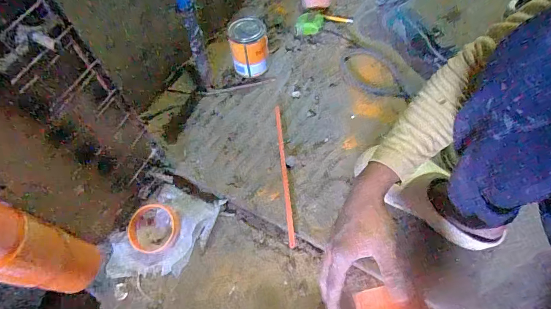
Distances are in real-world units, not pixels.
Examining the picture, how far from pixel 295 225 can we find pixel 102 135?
39.6cm

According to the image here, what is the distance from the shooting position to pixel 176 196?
673mm

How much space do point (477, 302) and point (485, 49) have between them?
1.336ft

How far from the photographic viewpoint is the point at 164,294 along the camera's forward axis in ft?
1.995

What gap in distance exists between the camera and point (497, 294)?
54.9 cm

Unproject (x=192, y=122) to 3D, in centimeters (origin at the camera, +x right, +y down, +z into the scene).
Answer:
(-18.2, -7.0, 74.3)

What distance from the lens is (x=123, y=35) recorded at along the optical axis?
2.107 feet

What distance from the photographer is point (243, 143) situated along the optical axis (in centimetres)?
72.7

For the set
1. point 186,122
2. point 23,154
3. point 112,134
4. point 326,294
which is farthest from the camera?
point 186,122

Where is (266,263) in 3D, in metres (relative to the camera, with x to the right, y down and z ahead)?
(-0.016, 0.203, 0.628)

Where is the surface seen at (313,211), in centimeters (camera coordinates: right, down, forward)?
(7.1, 10.9, 63.9)

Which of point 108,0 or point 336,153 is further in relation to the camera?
point 336,153

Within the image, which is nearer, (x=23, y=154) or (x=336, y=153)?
(x=23, y=154)

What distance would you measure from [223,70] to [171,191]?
0.313 m

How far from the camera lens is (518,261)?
55.3 centimetres

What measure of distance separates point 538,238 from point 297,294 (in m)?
0.406

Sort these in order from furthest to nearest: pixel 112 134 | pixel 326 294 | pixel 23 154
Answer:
pixel 112 134
pixel 23 154
pixel 326 294

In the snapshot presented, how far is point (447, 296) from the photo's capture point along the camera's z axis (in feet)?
1.868

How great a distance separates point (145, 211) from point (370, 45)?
2.061ft

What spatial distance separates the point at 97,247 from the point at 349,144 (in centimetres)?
52.0

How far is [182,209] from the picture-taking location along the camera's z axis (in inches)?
26.22

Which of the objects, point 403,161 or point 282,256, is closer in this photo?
point 403,161

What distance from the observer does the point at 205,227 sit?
65.2 cm
